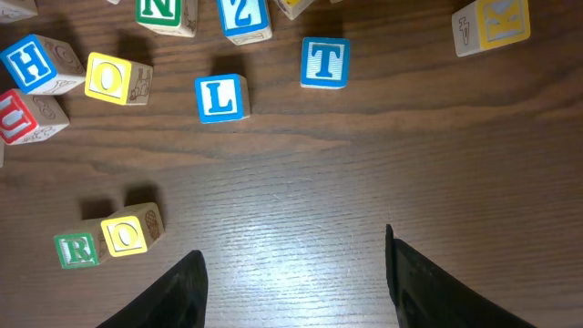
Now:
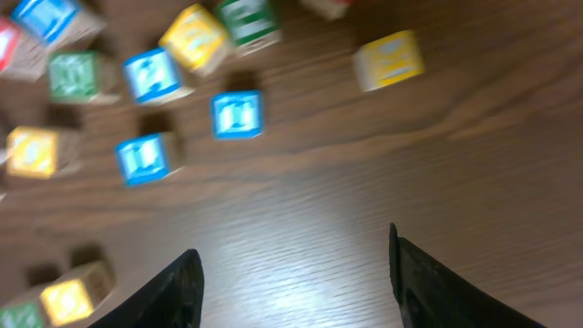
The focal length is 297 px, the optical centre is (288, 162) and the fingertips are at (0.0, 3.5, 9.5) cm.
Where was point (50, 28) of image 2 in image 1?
out of view
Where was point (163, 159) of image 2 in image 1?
[237, 102]
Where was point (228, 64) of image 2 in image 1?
[316, 10]
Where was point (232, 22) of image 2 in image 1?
out of view
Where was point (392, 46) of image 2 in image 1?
[502, 6]
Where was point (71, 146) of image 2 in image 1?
[142, 80]
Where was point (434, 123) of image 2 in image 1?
[524, 99]
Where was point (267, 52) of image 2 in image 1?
[358, 2]
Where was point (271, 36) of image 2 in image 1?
out of view
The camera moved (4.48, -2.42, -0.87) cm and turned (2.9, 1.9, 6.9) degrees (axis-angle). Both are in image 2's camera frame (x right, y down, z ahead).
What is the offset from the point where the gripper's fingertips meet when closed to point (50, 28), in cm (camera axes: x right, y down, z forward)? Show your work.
Same point in image 1: out of view, so can't triangulate
Depth ≈ 19.2 cm
Right of the camera ≈ -15.6 cm
Down from the camera ≈ -8.8 cm
From the fingertips = (right, down, depth) - fingertips = (-15.6, -8.8, 19.2) - (0.0, 3.5, 9.5) = (-15.6, -12.3, 9.7) cm
Between the fingers? no
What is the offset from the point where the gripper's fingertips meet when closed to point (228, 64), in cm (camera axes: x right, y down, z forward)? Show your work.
Same point in image 1: (316, 10)
Lens distortion: small
Without the rotation = (316, 10) rotated by (-2.9, -1.9, -6.9) degrees = (288, 27)
Parallax in x = 288 - 228 = 60 px
Pixels from centre = 288 - 288 = 0 px
Depth = (focal length × move right - pixels from centre × move ahead) / parallax = (297 × 4.48 - 0 × (-0.87)) / 60 = (1330.56 - 0) / 60 = 1330.56 / 60 = 22.2 cm
Right of the camera = (x - centre x) × depth / focal length = (228 - 288) × 22.2 / 297 = -4.5 cm
Down from the camera = (y - centre y) × depth / focal length = (64 - 162) × 22.2 / 297 = -7.3 cm
From the fingertips = (right, down, depth) - fingertips = (-4.5, -7.3, 22.2) - (0.0, 3.5, 9.5) = (-4.5, -10.8, 12.7) cm
Between the fingers? no
